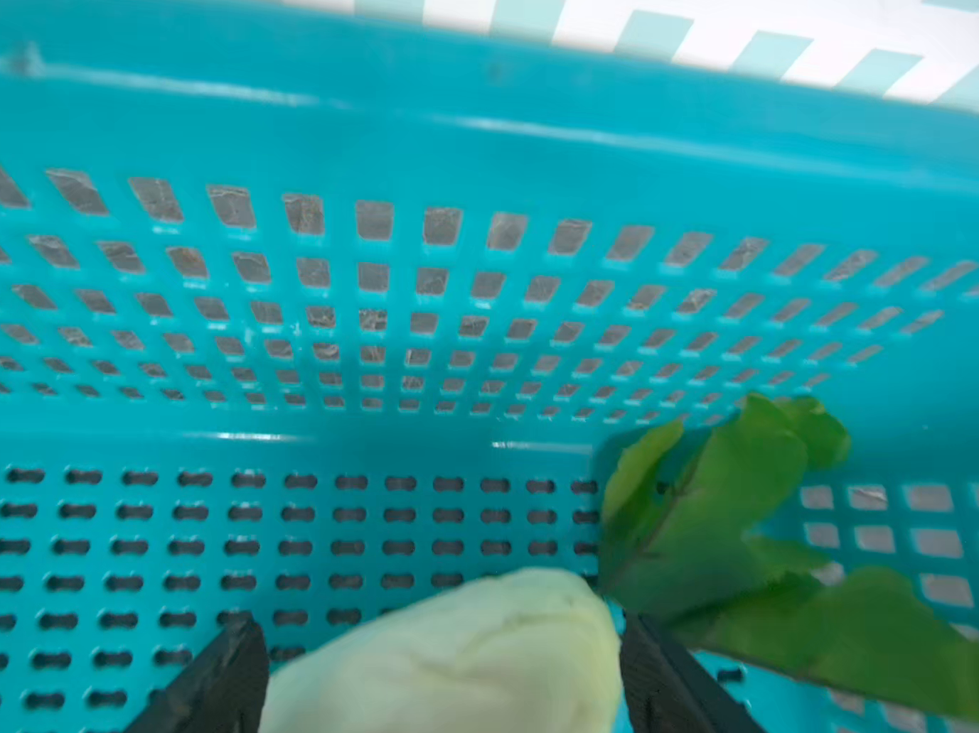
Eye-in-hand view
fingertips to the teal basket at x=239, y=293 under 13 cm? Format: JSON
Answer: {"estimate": true}
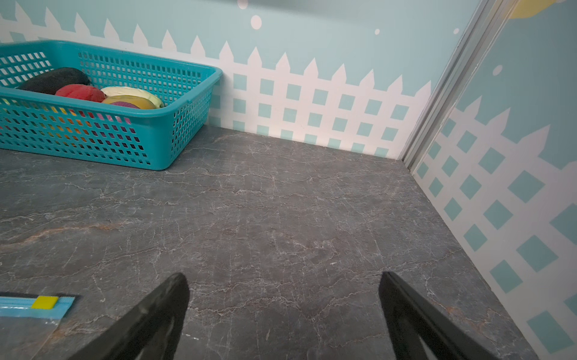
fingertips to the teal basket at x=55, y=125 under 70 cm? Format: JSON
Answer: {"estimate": true}
